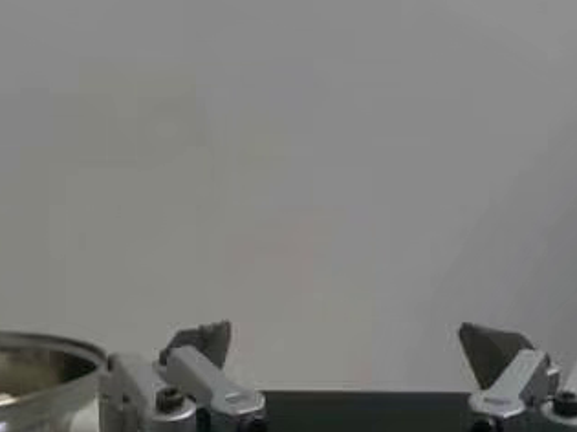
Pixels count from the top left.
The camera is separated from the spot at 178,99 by 71 centimeters.
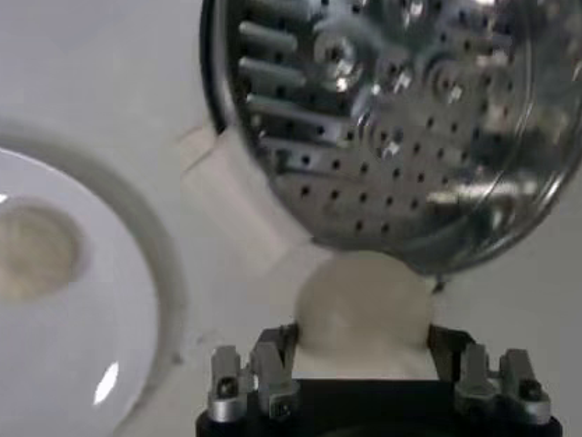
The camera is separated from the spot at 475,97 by 38 centimeters.
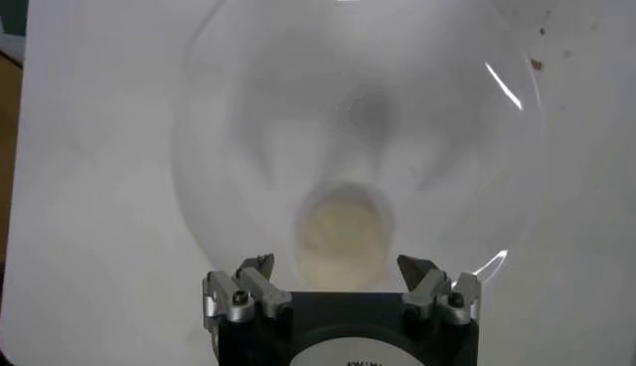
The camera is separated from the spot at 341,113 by 29 centimeters.
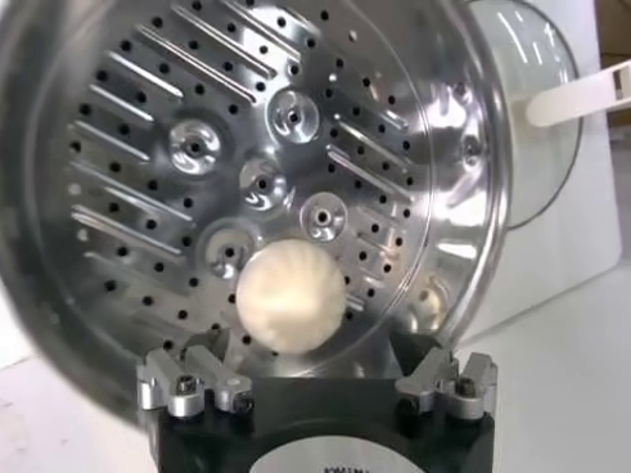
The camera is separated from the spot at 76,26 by 22 centimeters.
